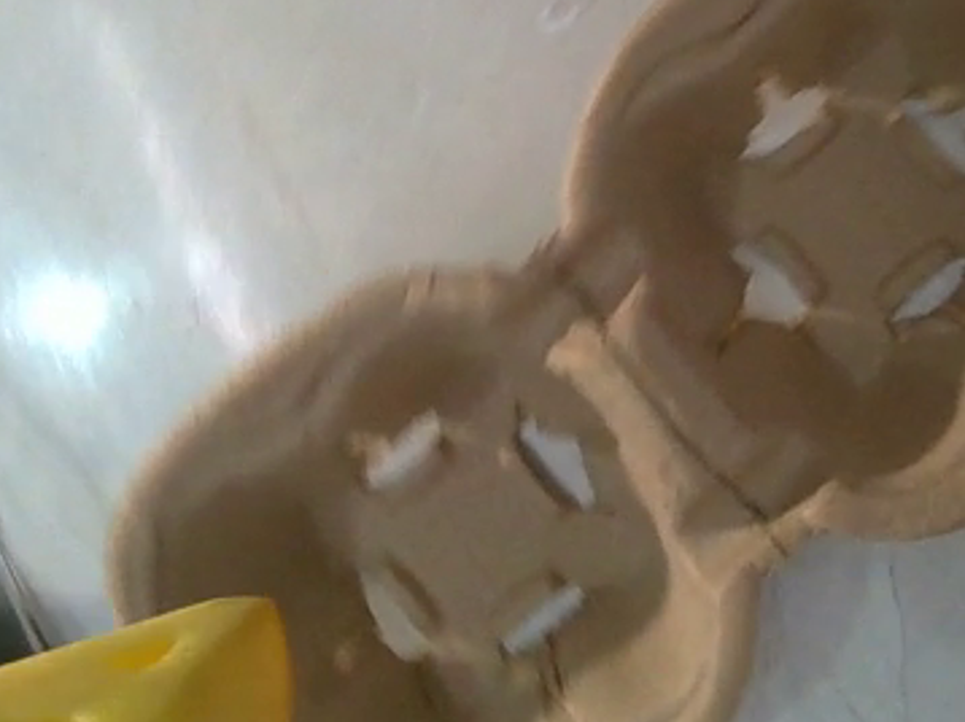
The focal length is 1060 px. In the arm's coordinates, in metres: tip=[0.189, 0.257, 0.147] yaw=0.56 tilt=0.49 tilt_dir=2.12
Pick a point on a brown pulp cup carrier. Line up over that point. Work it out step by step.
Brown pulp cup carrier: pixel (896, 198)
Going straight down, the gripper lands at: (630, 470)
Offset right in the picture ≈ 0.057 m
Offset up in the picture ≈ 0.050 m
Picture right, in the arm's axes = (cos(yaw), sin(yaw)) = (cos(0.56), sin(0.56)) = (0.847, 0.531)
Picture up, in the arm's axes = (-sin(yaw), cos(yaw)) = (-0.531, 0.847)
Move = offset right × picture right + offset up × picture up = 0.057 × (0.847, 0.531) + 0.050 × (-0.531, 0.847) = (0.022, 0.073) m
Goal = tip + move = (0.189, 0.257) + (0.022, 0.073) = (0.211, 0.330) m
Distance to move = √(0.022² + 0.073²) = 0.076 m
Lined up before the move (within 0.02 m)? 0.076 ≥ 0.02, so no
